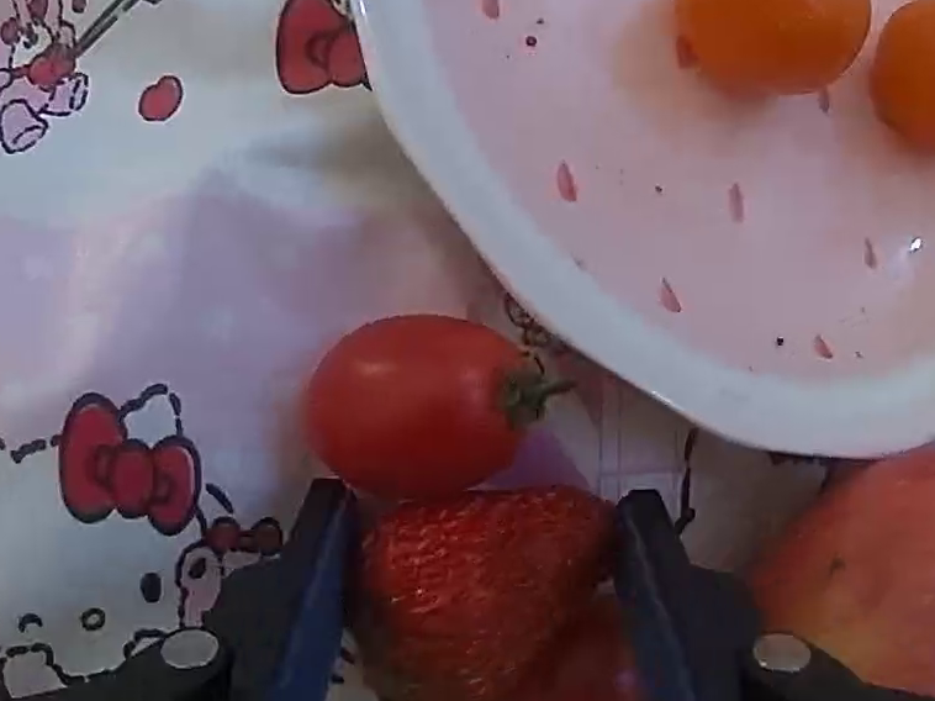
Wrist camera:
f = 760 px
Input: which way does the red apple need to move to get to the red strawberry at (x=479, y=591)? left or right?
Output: left
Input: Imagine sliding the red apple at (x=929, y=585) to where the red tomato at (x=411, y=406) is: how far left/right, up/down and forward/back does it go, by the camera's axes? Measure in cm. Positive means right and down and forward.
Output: -7.6, -2.8, 0.9
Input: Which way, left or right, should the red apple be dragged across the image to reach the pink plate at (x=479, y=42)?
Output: left
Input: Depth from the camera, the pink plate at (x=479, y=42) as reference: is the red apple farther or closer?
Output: closer
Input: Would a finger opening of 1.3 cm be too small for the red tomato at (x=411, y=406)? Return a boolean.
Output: true
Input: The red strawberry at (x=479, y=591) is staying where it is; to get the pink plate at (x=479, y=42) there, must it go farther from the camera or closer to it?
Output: closer
